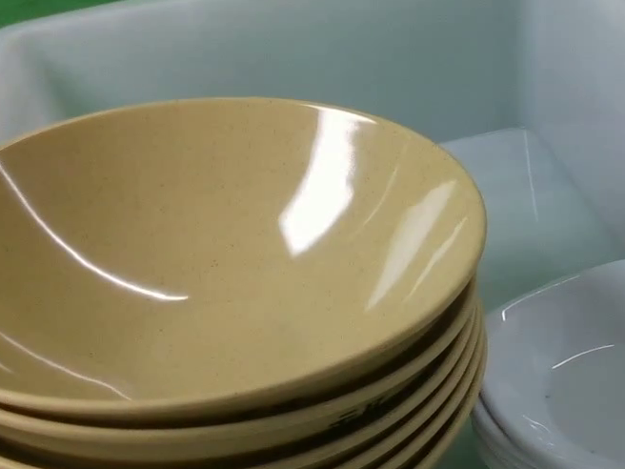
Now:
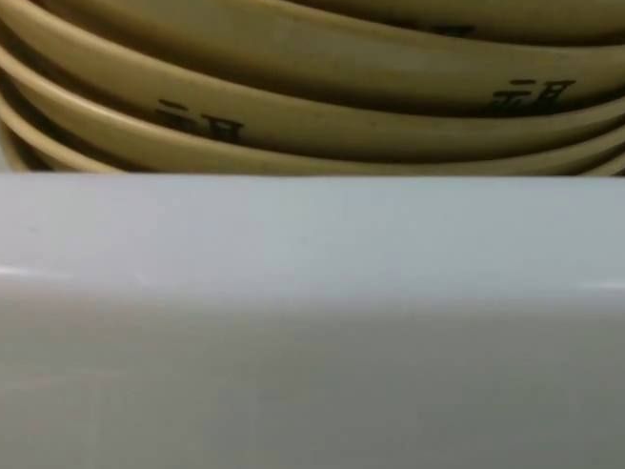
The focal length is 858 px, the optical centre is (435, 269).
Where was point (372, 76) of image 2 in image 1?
[237, 447]
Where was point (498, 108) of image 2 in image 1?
[335, 429]
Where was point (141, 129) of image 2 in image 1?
out of view
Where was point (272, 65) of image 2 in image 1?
[164, 460]
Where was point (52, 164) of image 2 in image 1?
out of view
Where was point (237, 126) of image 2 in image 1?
out of view
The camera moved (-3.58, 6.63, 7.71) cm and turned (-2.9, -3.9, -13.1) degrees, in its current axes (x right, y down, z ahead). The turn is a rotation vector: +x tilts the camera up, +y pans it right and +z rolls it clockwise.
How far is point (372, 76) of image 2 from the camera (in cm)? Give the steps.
In image 1: (237, 447)
Lens distortion: small
Without the rotation = (237, 447) rotated by (2.9, 3.9, 13.1) degrees = (269, 359)
Disparity in y = 359 - 76 = 283 px
Pixels from centre = 359 - 269 = 90 px
Depth = (focal length * move down - pixels from centre * move ahead) / disparity = (858 * 6.63 - 90 * 7.71) / 283 = (5688.54 - 693.9) / 283 = 4994.64 / 283 = 17.6 cm
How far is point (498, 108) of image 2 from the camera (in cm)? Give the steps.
In image 1: (335, 429)
Lens distortion: small
Without the rotation = (335, 429) rotated by (2.9, 3.9, 13.1) degrees = (366, 364)
Disparity in y = 364 - 108 = 256 px
Pixels from centre = 364 - 269 = 95 px
Depth = (focal length * move down - pixels from centre * move ahead) / disparity = (858 * 6.63 - 95 * 7.71) / 256 = (5688.54 - 732.45) / 256 = 4956.09 / 256 = 19.4 cm
